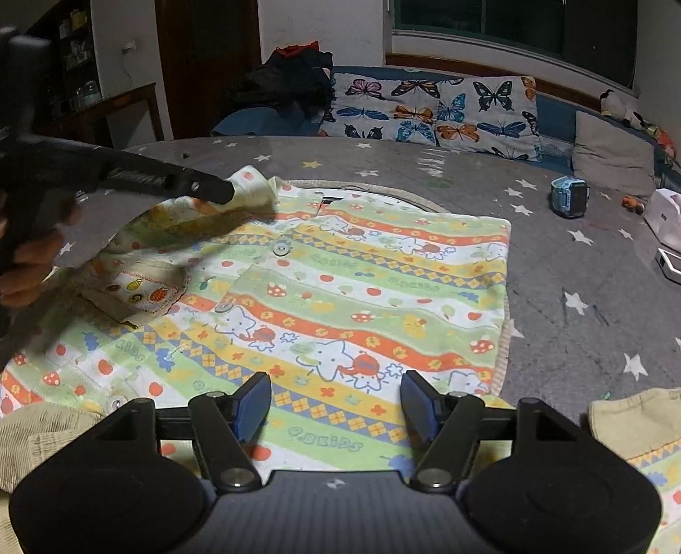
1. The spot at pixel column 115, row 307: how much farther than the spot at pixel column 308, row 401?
about 4.7 cm
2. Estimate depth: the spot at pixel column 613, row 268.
about 24.4 cm
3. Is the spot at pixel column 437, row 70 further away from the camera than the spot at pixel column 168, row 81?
no
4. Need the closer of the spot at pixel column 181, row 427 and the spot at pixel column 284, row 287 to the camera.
the spot at pixel column 181, row 427
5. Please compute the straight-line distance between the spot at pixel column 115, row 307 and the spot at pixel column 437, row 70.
about 213.0 cm
